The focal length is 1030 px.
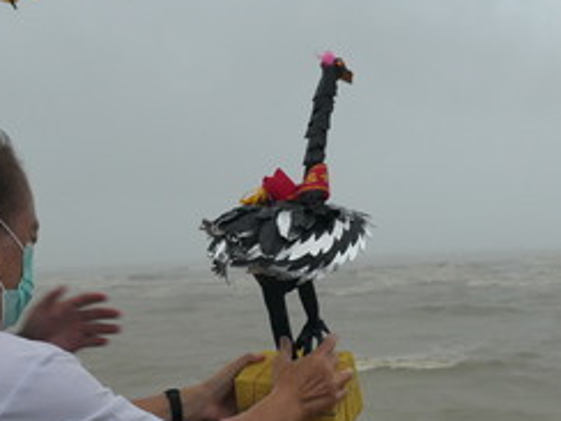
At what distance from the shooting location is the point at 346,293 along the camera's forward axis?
31164 mm

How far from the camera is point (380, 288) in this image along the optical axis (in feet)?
107

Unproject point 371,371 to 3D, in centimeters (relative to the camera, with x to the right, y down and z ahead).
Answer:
(124, 221, 1418)

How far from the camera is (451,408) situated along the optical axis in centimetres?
1121

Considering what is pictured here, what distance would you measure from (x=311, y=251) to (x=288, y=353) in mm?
208

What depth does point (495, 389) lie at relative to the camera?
40.6ft

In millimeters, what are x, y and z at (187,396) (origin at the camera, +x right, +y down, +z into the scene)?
(-199, 399, 2179)

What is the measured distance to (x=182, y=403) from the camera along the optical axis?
2.18m

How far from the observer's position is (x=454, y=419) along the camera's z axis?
34.6 ft

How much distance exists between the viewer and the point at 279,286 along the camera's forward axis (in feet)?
7.17

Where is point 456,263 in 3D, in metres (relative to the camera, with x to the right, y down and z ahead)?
(9.33, 2.90, 56.27)

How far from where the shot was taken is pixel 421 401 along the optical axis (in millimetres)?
11763

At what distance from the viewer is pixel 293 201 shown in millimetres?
2154
